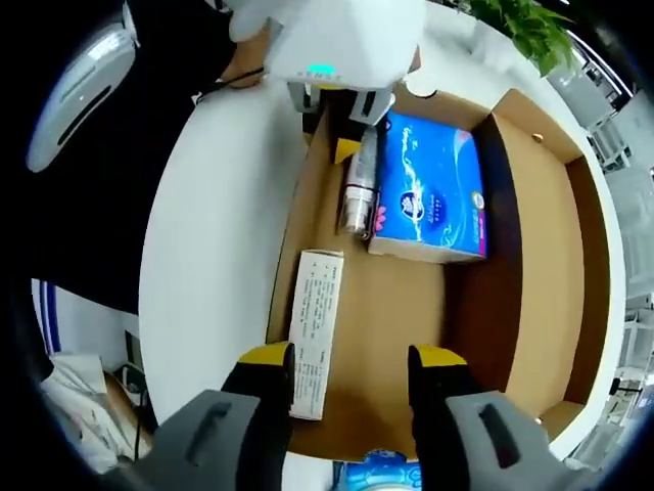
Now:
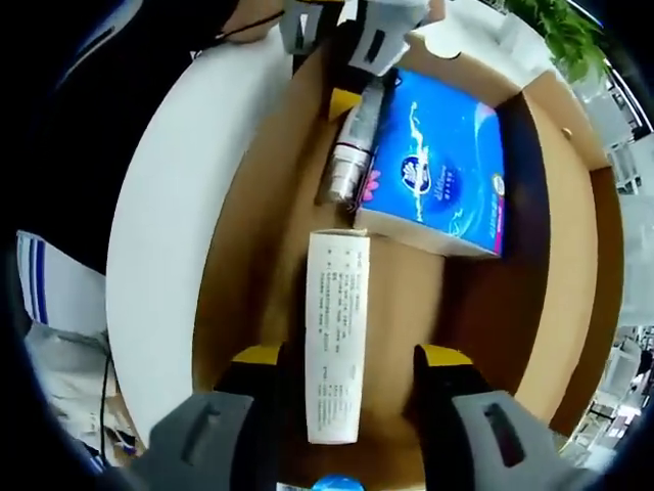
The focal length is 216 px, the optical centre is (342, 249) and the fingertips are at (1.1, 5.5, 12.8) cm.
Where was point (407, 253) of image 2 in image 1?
[412, 265]
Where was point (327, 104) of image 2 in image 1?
[334, 152]
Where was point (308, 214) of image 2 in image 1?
[329, 243]
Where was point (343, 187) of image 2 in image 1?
[357, 220]
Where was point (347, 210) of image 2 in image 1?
[362, 238]
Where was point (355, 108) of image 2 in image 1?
[357, 153]
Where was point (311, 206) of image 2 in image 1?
[331, 237]
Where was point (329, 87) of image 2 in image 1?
[334, 137]
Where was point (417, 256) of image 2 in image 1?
[421, 267]
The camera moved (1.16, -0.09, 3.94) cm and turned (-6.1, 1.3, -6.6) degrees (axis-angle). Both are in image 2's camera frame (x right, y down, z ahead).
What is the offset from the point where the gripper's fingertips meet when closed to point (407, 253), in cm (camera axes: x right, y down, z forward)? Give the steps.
In image 1: (412, 265)
Lens distortion: small
Without the rotation = (412, 265) rotated by (6.1, -1.3, 6.6) degrees = (405, 250)
Disparity in y = 250 − 253 = -3 px, too small to triangulate
Depth by eye ≈ 16.3 cm
Right of the camera ≈ 5.1 cm
Down from the camera ≈ 0.3 cm
From the fingertips = (right, down, depth) − fingertips = (5.1, 0.3, 16.3) − (1.1, 5.5, 12.8) = (4.0, -5.2, 3.5) cm
Between the fingers? no
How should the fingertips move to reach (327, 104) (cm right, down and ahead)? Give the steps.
In image 1: (334, 152)
Lens distortion: too large to triangulate
Depth by eye ≈ 15.4 cm
Right of the camera ≈ -1.3 cm
Down from the camera ≈ -12.3 cm
From the fingertips = (right, down, depth) − fingertips = (-1.3, -12.3, 15.4) − (1.1, 5.5, 12.8) = (-2.4, -17.8, 2.6) cm
Between the fingers? no
